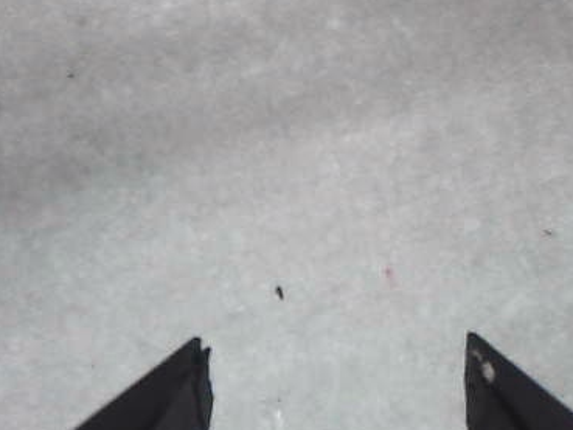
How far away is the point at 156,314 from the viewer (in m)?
0.272

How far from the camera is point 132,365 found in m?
0.271

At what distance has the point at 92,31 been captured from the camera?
10.56 inches

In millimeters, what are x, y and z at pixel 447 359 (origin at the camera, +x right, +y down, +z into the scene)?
(65, 59, 284)

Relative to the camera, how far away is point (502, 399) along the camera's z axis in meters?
0.102

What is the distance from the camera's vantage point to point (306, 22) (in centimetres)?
27.6

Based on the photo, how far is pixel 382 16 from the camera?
0.279 meters

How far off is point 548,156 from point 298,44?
0.373ft

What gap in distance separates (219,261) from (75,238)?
54mm

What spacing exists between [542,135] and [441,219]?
0.056 metres

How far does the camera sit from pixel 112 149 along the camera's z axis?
0.885 feet

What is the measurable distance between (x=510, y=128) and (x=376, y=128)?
5.7 cm

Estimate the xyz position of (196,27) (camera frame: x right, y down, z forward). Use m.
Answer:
(-0.035, -0.072, 0.272)

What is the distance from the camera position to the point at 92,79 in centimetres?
26.9

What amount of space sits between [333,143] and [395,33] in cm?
5.2

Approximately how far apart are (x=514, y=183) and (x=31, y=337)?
0.197m

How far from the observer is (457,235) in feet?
0.932

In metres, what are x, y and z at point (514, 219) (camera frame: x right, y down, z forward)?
(0.094, 0.002, 0.287)
